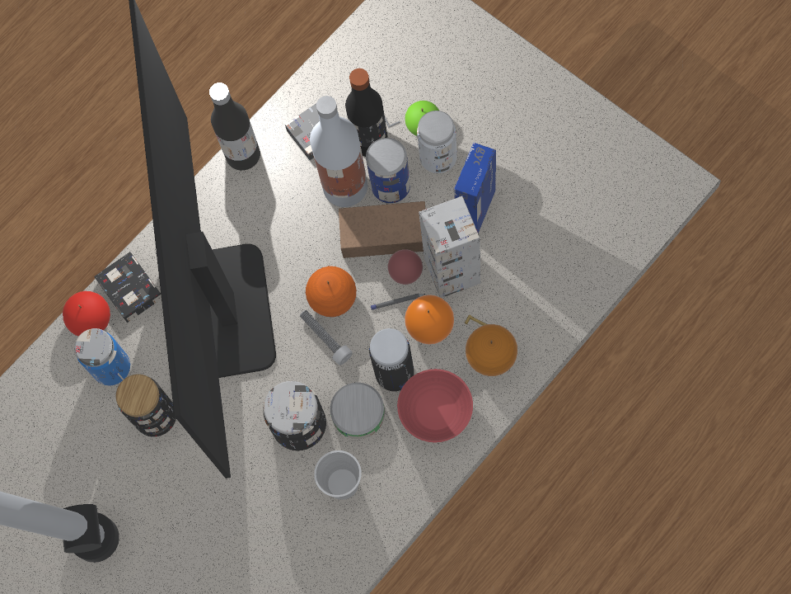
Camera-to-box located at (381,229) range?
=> 2.33 meters
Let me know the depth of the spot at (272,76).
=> 3.30 meters
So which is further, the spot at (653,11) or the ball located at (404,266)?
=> The spot at (653,11)
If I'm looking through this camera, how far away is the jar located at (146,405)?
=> 2.16 meters
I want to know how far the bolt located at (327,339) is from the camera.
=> 2.30 meters
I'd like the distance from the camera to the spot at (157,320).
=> 2.35 meters
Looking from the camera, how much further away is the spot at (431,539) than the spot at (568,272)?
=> 0.59 meters
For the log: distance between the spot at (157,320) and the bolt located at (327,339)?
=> 0.29 meters
